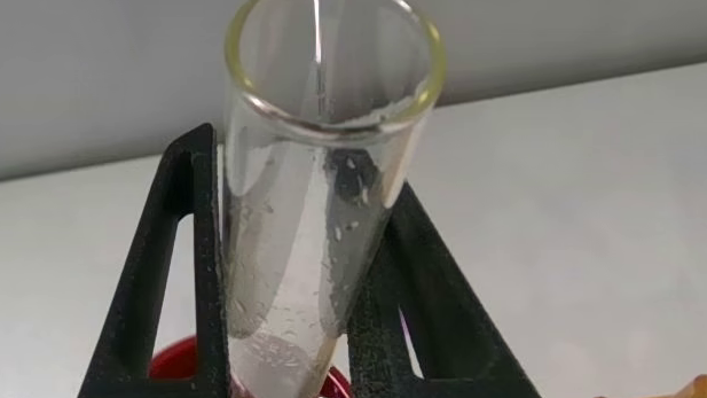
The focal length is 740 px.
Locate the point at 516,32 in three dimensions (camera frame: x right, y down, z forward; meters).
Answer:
(0.072, -0.077, 0.358)

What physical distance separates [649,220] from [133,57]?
0.767 feet

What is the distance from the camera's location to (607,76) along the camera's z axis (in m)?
0.397

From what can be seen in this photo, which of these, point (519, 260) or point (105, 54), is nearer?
point (105, 54)

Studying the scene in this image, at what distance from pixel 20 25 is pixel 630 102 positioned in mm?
282

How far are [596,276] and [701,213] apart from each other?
5.5 centimetres

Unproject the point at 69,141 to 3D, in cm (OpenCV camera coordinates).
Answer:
(-14.3, -2.9, 35.5)

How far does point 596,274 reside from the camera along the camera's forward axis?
332mm

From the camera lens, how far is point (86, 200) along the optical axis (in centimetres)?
35.4

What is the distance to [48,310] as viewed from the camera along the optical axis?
0.325 meters

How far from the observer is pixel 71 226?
34.7 cm

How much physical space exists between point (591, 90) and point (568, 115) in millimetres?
19

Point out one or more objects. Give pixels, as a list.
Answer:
- empty test tube (315, 148)

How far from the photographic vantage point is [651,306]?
325 mm

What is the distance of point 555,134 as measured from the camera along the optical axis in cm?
36.9

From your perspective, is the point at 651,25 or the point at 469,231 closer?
the point at 469,231

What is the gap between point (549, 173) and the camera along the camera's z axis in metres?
0.358

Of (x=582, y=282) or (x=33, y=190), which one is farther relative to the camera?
(x=33, y=190)
